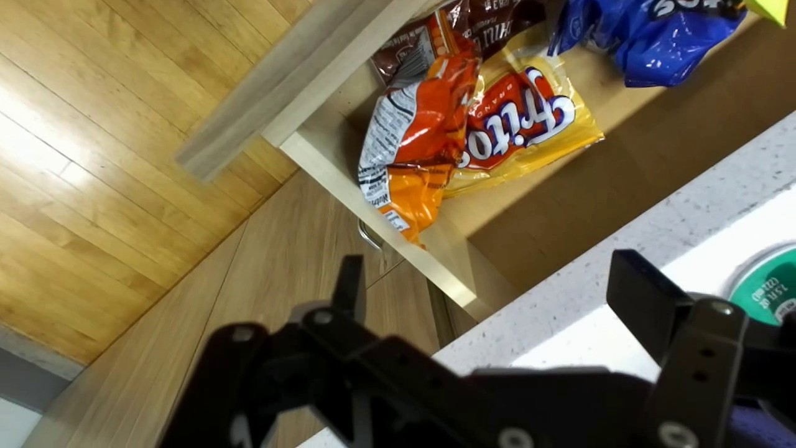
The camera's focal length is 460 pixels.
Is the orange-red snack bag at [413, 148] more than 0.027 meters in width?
yes

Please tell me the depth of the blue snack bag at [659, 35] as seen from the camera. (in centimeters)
25.1

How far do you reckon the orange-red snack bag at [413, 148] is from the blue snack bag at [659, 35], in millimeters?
151

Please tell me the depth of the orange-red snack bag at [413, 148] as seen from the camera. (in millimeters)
236

